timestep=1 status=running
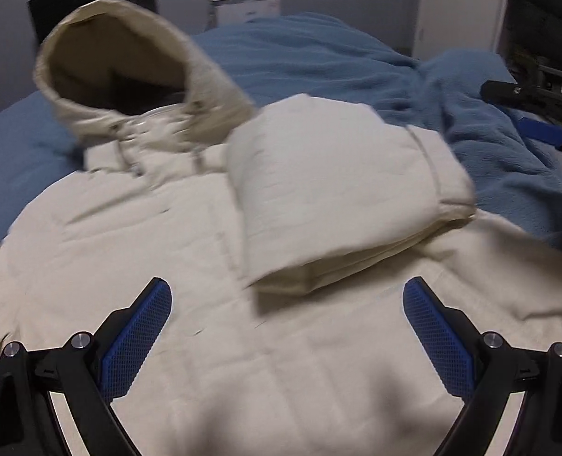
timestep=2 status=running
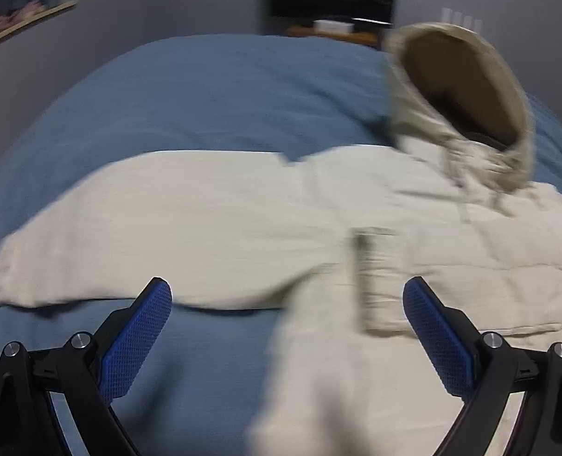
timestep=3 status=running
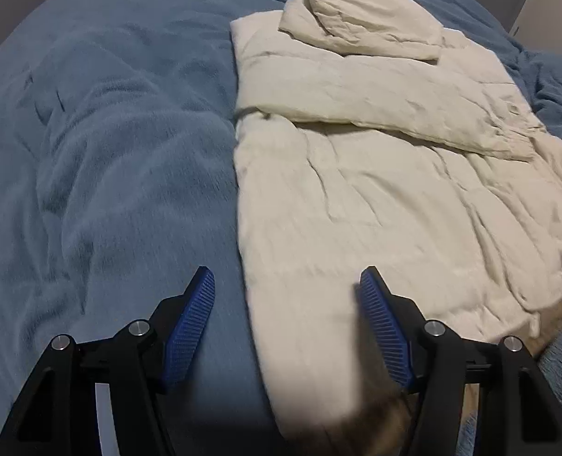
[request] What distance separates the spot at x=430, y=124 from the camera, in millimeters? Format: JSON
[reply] {"result_mm": 287}
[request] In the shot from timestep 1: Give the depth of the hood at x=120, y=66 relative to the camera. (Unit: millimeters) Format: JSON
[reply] {"result_mm": 312}
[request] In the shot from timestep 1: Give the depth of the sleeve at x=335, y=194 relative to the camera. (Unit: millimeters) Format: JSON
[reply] {"result_mm": 206}
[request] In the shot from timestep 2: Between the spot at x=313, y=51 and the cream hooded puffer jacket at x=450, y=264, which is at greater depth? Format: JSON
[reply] {"result": "spot at x=313, y=51"}
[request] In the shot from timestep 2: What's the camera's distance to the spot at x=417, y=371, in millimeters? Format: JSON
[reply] {"result_mm": 205}
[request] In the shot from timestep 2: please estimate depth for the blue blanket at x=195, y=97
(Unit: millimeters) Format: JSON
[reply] {"result_mm": 528}
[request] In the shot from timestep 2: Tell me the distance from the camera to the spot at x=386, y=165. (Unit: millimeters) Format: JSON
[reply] {"result_mm": 389}
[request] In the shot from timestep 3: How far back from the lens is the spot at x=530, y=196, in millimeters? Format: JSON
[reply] {"result_mm": 237}
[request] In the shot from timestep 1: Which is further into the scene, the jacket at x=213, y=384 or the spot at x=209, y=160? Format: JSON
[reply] {"result": "spot at x=209, y=160"}
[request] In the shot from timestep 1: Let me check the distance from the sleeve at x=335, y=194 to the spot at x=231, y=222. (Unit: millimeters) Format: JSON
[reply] {"result_mm": 122}
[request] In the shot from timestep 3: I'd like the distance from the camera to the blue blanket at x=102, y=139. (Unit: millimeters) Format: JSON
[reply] {"result_mm": 183}
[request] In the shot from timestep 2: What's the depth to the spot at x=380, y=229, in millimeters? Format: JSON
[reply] {"result_mm": 296}
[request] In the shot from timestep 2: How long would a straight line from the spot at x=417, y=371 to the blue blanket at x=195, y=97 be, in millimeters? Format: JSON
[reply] {"result_mm": 590}
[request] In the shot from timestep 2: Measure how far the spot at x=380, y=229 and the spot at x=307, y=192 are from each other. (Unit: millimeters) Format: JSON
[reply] {"result_mm": 103}
